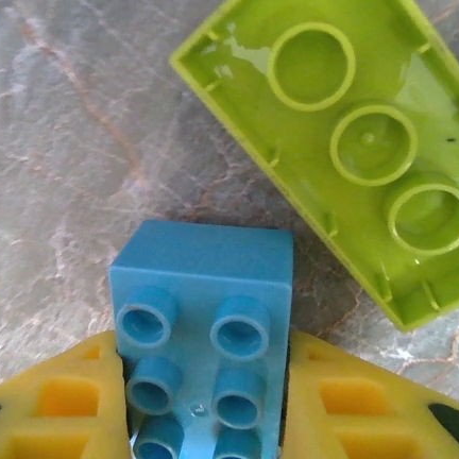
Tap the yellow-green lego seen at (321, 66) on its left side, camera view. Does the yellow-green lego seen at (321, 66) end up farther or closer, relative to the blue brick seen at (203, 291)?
farther

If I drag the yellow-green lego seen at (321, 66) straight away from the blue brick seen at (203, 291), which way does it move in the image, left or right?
right

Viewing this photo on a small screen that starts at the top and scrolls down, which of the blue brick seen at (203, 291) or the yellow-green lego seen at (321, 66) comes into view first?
the yellow-green lego

